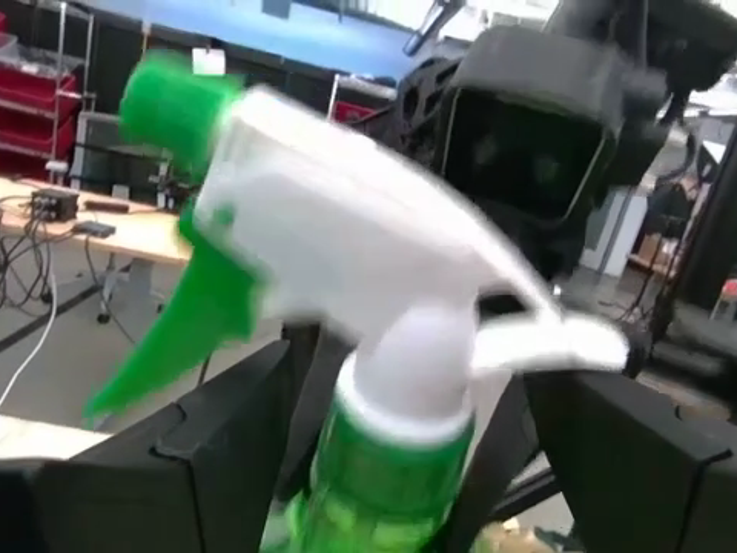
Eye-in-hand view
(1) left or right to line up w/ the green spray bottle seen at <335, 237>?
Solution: Left, I think.
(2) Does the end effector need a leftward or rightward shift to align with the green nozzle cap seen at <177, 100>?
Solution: Left, no doubt.
